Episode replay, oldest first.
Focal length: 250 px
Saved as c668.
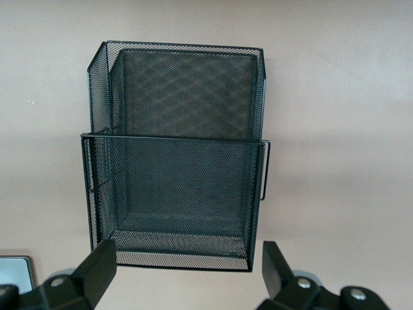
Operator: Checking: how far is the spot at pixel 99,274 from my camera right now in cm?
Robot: 12.5 cm
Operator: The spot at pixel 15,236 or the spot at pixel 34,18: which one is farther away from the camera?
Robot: The spot at pixel 15,236
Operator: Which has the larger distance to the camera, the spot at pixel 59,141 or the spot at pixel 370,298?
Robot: The spot at pixel 59,141
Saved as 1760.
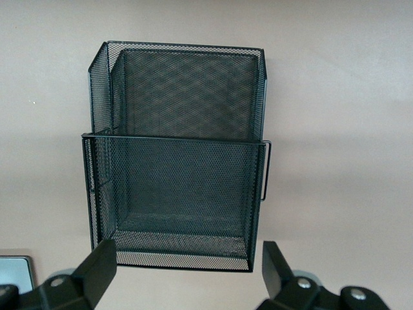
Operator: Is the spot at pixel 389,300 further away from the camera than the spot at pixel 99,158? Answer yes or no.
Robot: Yes
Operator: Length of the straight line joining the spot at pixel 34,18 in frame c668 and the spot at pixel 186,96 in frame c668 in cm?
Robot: 30.2 cm
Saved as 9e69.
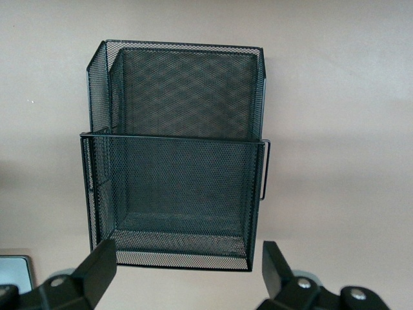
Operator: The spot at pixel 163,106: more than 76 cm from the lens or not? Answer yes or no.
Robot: No
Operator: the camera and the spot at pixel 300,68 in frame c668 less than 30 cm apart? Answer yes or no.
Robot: No
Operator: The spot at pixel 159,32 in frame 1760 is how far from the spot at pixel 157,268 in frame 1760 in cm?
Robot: 39.6 cm
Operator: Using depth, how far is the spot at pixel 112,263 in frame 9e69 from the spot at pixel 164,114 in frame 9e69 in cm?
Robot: 35.8 cm
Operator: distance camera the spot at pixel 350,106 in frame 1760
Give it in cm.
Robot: 46.3 cm
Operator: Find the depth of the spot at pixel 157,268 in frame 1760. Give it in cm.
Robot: 37.9 cm
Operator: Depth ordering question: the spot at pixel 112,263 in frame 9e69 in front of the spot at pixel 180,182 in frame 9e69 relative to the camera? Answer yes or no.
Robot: Yes
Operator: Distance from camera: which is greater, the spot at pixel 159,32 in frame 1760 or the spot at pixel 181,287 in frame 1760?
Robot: The spot at pixel 181,287 in frame 1760
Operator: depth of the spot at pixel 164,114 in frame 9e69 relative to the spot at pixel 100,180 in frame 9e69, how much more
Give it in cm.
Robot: 8.8 cm
